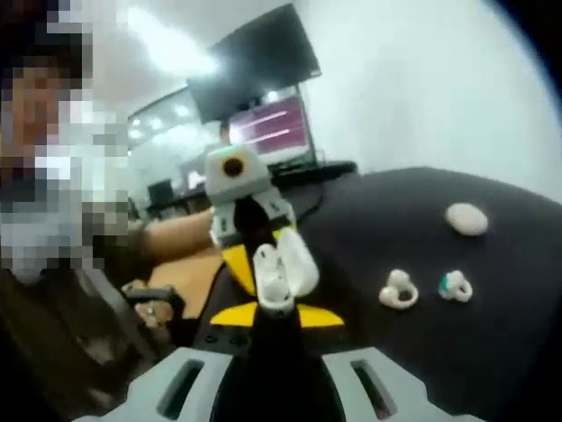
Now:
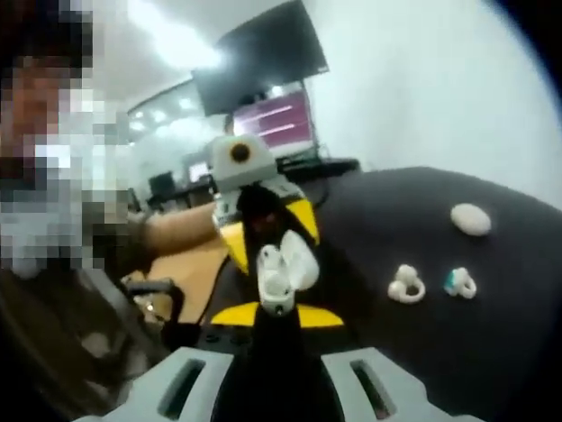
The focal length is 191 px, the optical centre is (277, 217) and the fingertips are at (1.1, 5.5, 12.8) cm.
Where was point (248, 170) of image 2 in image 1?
[241, 184]
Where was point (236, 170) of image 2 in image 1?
[229, 184]
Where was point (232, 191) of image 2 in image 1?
[226, 204]
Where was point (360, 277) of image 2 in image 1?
[352, 282]
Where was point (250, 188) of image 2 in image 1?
[244, 201]
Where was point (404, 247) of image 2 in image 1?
[397, 251]
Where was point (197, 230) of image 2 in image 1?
[196, 236]
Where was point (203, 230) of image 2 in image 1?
[202, 236]
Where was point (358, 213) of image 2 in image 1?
[353, 217]
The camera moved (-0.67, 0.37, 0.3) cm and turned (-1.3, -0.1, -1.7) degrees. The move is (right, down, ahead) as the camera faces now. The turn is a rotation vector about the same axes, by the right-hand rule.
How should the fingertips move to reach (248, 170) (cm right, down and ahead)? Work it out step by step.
In image 1: (241, 184)
Lens distortion: small
With the camera's turn undone = (241, 184) rotated by (1.3, 0.1, 1.7) degrees = (242, 178)
Parallax in y = 178 - 170 = 8 px, too small to triangulate
Depth ≈ 21.5 cm
Right of the camera ≈ -3.4 cm
Down from the camera ≈ -5.4 cm
Offset = (right, down, depth) - fingertips = (-3.4, -5.4, 21.5) - (1.1, 5.5, 12.8) = (-4.5, -10.9, 8.7) cm
Between the fingers? no
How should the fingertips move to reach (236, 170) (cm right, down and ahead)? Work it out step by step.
In image 1: (229, 184)
Lens distortion: small
With the camera's turn undone = (229, 184) rotated by (1.3, 0.1, 1.7) degrees = (230, 178)
Parallax in y = 178 - 170 = 8 px, too small to triangulate
Depth ≈ 21.2 cm
Right of the camera ≈ -4.7 cm
Down from the camera ≈ -5.4 cm
Offset = (right, down, depth) - fingertips = (-4.7, -5.4, 21.2) - (1.1, 5.5, 12.8) = (-5.8, -10.9, 8.4) cm
Between the fingers? no
